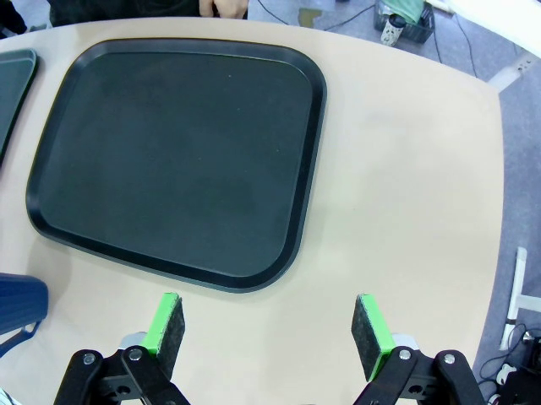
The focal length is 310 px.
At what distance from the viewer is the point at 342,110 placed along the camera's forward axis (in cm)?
31.7

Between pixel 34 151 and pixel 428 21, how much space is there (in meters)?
1.615

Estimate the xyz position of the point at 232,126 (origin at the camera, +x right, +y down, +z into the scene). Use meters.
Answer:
(-0.042, -0.089, 0.314)

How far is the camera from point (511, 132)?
1137 mm

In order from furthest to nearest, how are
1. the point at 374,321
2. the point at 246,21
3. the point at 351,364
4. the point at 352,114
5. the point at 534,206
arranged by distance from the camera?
the point at 534,206 → the point at 246,21 → the point at 352,114 → the point at 351,364 → the point at 374,321

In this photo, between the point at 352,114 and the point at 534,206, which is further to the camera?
the point at 534,206

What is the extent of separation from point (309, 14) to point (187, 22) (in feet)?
3.974

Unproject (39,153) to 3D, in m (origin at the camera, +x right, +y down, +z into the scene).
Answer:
(-0.300, -0.074, 0.311)

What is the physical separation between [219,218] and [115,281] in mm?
139

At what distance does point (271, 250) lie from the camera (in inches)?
11.63

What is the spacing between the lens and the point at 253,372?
0.933ft

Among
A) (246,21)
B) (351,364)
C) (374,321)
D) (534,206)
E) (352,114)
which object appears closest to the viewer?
(374,321)

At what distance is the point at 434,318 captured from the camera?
28.5 cm

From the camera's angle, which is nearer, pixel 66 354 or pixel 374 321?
pixel 374 321

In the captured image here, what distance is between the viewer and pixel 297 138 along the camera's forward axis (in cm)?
30.9

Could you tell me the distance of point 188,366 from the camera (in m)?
0.287

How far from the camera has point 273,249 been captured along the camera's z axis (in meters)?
0.296

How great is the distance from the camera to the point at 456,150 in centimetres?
30.8

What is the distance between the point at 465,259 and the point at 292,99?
262 mm

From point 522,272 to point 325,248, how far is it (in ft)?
4.377

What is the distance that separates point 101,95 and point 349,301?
377mm

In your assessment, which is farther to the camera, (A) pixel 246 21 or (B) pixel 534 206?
(B) pixel 534 206

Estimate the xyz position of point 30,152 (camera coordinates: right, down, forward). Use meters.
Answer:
(-0.334, -0.080, 0.326)
